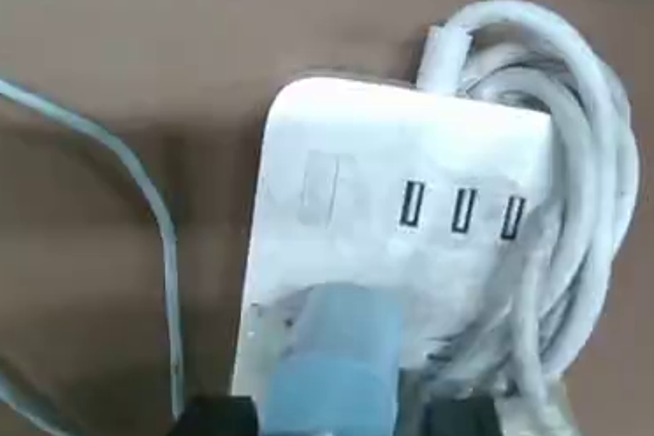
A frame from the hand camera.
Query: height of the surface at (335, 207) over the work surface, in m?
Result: 0.031 meters.
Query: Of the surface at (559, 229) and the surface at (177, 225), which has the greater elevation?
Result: The surface at (559, 229).
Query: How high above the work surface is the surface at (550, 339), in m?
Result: 0.060 meters.
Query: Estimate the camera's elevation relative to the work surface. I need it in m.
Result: 0.194 meters.
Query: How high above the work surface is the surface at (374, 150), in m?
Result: 0.032 meters.
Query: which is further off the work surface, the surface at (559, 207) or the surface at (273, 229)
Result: The surface at (559, 207).
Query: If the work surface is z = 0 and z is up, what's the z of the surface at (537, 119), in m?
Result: 0.043 meters.
